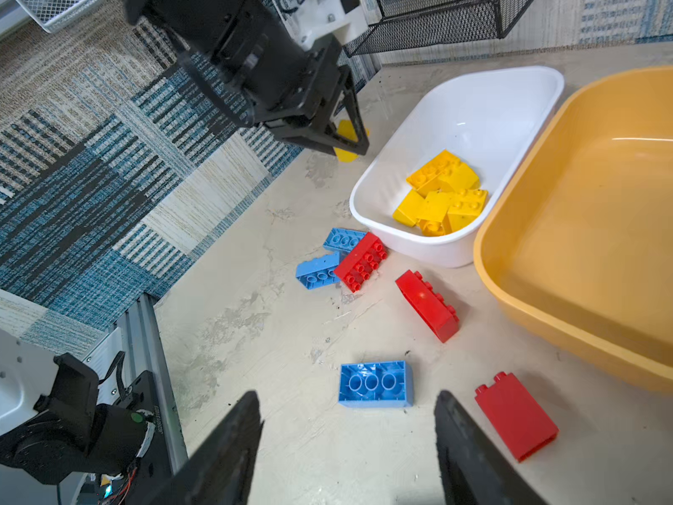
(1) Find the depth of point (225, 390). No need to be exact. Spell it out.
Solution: Thirty-six centimetres.
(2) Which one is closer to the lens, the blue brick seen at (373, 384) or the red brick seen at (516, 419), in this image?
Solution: The red brick.
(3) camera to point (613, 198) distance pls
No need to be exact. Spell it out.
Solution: Twenty-five centimetres.
